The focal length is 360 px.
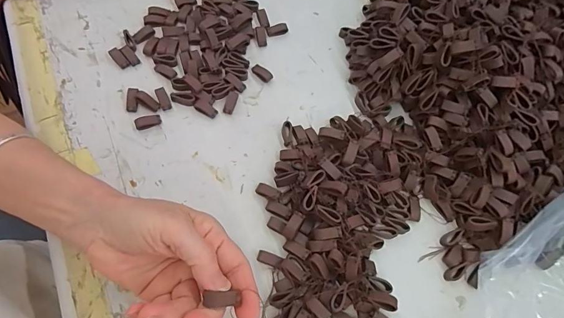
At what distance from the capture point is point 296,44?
1.301 feet

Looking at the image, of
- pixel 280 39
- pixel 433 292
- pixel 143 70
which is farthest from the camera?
pixel 280 39

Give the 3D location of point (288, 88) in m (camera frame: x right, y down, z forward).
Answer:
(0.006, -0.074, 0.374)

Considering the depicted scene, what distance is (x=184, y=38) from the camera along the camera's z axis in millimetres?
374

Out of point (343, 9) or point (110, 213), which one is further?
point (343, 9)

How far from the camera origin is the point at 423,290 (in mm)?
314

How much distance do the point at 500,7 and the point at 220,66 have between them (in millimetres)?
296

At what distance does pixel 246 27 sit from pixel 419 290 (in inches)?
11.99

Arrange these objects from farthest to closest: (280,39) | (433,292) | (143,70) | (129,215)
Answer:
(280,39) > (143,70) > (433,292) > (129,215)

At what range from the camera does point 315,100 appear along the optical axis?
37.1 centimetres

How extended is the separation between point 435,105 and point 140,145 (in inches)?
11.08

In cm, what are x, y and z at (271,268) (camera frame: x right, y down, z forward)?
(-1.0, 9.3, 30.3)

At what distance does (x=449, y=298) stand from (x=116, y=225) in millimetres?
274

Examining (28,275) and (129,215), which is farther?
(28,275)

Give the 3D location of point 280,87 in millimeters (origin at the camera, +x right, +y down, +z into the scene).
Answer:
(-3, -75, 373)

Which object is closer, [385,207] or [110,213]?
[110,213]

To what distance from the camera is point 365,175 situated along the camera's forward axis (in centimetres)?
32.9

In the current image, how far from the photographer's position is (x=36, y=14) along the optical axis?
363mm

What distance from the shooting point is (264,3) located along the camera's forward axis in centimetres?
40.6

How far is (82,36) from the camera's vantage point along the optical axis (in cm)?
36.1

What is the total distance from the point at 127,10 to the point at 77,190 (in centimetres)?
23.0

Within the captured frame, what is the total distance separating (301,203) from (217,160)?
0.089m

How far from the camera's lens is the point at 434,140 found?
340mm
